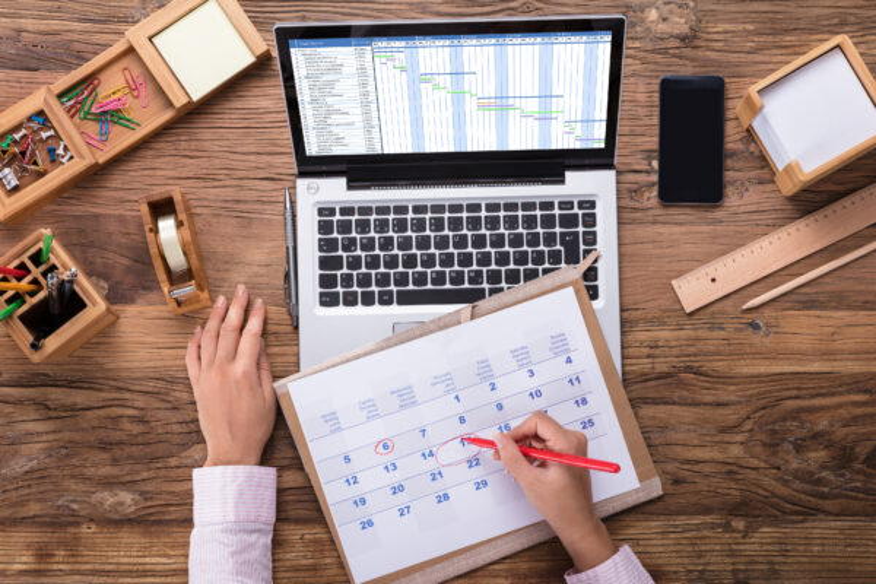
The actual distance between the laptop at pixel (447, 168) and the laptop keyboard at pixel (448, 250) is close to 8.4 centimeters.
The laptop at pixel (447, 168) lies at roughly 106.6 centimeters from the camera.
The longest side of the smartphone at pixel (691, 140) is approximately 13.2 centimeters.
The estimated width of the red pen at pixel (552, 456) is 0.7 centimeters.
